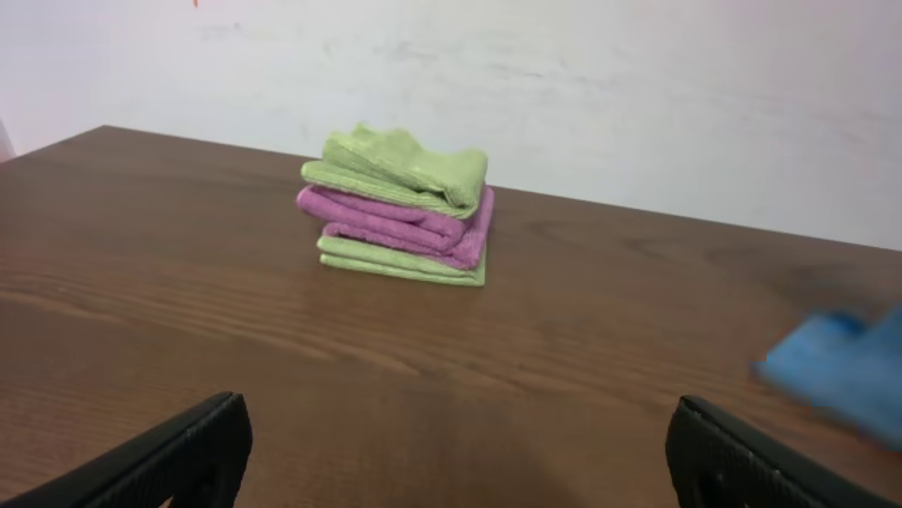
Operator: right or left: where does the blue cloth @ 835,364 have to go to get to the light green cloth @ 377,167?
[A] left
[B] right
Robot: A
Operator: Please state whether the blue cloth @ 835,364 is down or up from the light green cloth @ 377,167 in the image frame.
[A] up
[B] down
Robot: B
